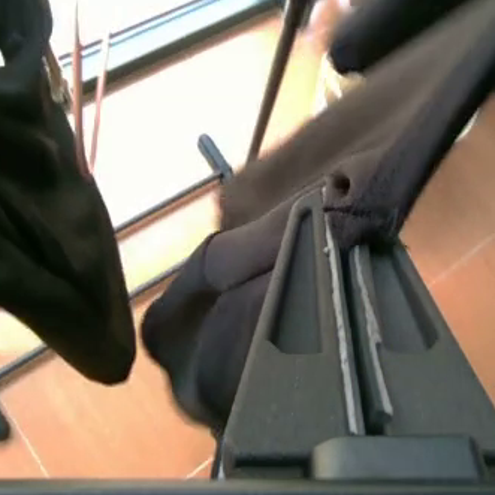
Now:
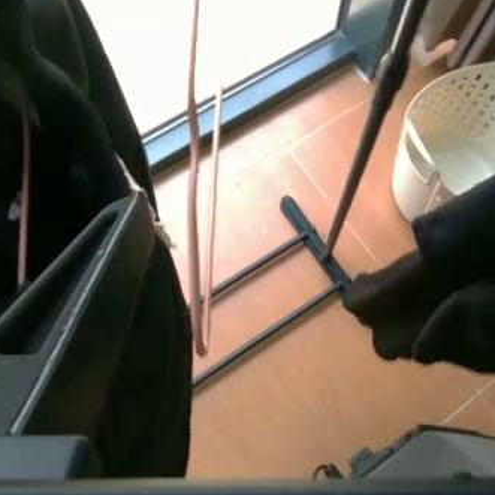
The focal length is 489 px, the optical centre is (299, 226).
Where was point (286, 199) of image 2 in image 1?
[203, 137]
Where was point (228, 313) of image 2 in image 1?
[139, 246]
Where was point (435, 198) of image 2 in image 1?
hidden
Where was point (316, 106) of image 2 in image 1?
[241, 47]
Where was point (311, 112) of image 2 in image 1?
[237, 52]
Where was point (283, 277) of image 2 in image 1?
[197, 213]
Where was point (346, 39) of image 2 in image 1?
out of view
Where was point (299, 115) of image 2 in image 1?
[222, 54]
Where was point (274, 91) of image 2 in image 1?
[197, 27]
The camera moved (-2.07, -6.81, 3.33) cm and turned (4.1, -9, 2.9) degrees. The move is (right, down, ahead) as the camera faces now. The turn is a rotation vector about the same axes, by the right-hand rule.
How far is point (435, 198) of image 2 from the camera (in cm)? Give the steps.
Match in image 1: hidden, so can't triangulate
Depth by eye ≈ 113.8 cm
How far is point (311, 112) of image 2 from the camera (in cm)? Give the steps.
Match in image 1: (237, 52)
Lens distortion: small
With the camera's turn undone = (237, 52) rotated by (-4.1, 9, -2.9) degrees = (307, 93)
Parallax in y = 93 - 112 = -19 px
Pixels from centre = 93 - 226 = -133 px
Depth = (focal length × move down - pixels from centre × move ahead) / parallax = (489 × (-6.81) - (-133) × 3.33) / (-19) = (-3330.09 - (-442.89)) / (-19) = -2887.2 / (-19) = 152.0 cm
